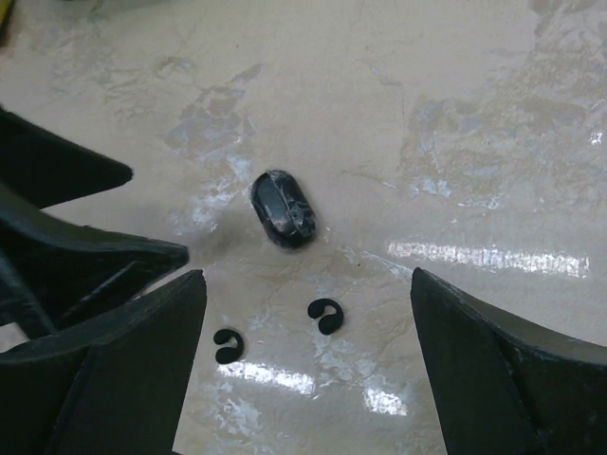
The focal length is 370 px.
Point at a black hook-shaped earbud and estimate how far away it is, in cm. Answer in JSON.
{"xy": [329, 324], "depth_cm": 26.3}
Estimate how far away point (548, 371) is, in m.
0.063
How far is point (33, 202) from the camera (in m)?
0.235
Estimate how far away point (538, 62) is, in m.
0.265
